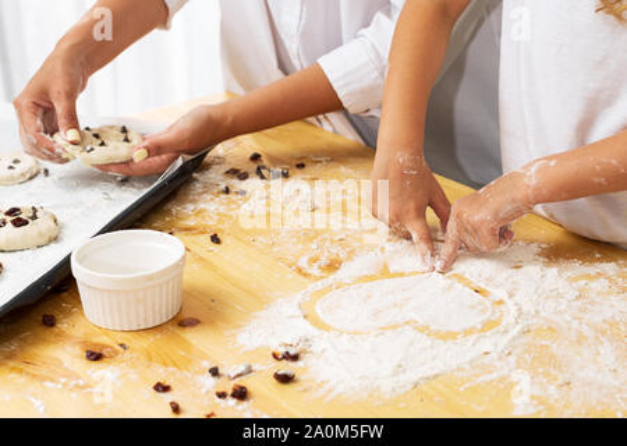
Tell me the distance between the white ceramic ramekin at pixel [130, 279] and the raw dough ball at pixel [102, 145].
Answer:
10.7 inches
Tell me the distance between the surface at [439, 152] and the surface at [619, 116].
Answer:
13.3 inches
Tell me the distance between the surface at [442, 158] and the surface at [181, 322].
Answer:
19.1 inches
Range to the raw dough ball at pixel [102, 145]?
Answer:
42.8 inches
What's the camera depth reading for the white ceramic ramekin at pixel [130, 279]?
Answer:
33.6 inches
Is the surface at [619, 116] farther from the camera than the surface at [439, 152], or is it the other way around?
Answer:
the surface at [439, 152]
